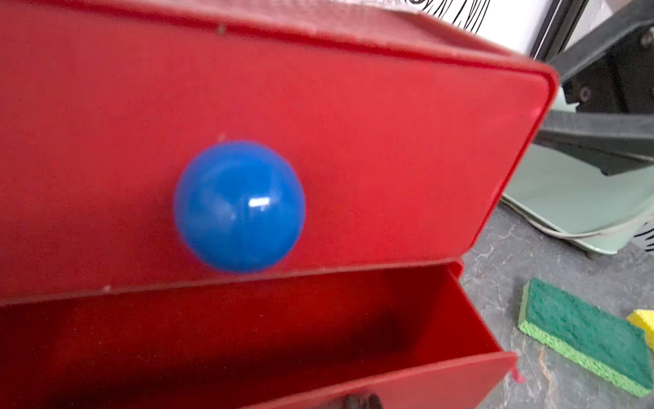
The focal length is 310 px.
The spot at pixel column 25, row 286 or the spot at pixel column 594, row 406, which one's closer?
The spot at pixel column 25, row 286
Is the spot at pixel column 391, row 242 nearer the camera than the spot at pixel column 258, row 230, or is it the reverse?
The spot at pixel column 258, row 230
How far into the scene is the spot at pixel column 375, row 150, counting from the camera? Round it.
8 cm
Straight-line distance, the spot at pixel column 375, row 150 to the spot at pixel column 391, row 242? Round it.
3 cm
